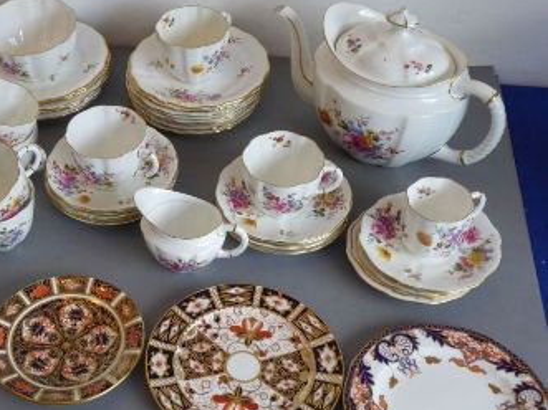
Measured along its longest side, the porcelain saucer at (x=426, y=266) is about 0.15m.
Measured along its longest side, the teapot lid at (x=394, y=50) is about 0.14m.
The porcelain saucer at (x=426, y=266) appears at a camera distance of 1.32m.
The camera is separated from the teapot lid at (x=394, y=50) by 1.33m.
The span of the white teapot at (x=389, y=86) along its longest direction is 0.27m.
